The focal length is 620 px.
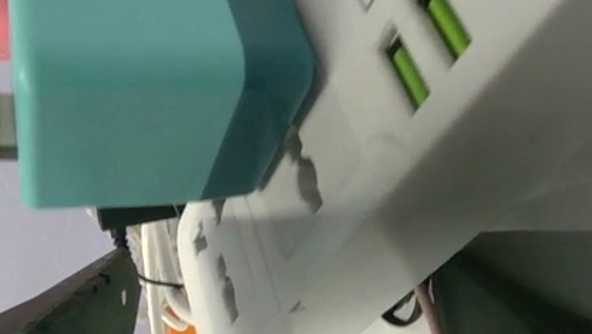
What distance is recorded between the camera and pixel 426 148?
8.0cm

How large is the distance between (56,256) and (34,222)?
0.188 ft

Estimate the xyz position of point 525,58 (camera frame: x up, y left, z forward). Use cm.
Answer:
(1.2, -2.5, 6.7)

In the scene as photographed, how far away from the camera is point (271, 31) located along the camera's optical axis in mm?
97

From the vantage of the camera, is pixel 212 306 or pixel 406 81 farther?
pixel 212 306

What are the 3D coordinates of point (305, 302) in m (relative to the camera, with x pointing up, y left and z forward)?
(-0.026, -0.002, 0.117)

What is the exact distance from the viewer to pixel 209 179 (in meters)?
0.11

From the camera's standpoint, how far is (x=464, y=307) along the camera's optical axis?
4.84 inches

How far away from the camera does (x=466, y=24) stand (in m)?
0.07

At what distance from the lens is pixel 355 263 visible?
107 mm

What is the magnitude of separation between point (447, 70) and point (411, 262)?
48mm

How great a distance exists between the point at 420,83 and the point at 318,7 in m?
0.03

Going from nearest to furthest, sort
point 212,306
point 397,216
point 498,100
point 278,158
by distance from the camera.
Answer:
point 498,100
point 397,216
point 278,158
point 212,306

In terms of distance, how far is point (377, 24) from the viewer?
8.6 centimetres

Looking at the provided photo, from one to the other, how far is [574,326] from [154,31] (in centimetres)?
7.7

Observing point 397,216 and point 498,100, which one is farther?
point 397,216

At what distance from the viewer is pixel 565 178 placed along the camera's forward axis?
10.7 centimetres

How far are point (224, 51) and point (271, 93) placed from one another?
0.01 m

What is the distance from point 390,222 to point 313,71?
0.090 feet

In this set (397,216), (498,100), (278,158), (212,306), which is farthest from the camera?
(212,306)

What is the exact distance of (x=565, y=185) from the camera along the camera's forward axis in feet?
0.35

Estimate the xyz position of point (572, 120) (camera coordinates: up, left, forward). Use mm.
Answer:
(6, -37, 82)

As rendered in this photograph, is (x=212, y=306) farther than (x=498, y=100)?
Yes
